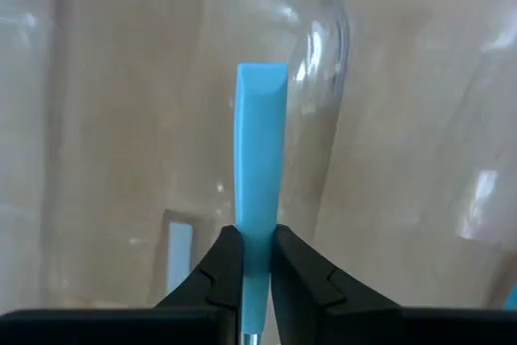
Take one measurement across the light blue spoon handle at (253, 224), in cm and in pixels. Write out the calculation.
Real size ≈ 8.2 cm
Opposite edges: (247, 333), (263, 64)
Apparent size = sqrt((263 - 247)^2 + (333 - 64)^2) = 269 px
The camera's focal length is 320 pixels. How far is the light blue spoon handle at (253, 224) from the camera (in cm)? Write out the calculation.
Distance = focal length * real size / apparent size = 320 * 8.2 / 269 = 9.8 cm
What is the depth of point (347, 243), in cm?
14.3
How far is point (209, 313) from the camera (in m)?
0.04
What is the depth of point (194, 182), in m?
0.13
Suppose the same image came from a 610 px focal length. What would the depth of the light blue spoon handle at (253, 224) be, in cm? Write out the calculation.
Distance = focal length * real size / apparent size = 610 * 8.2 / 269 = 18.6 cm
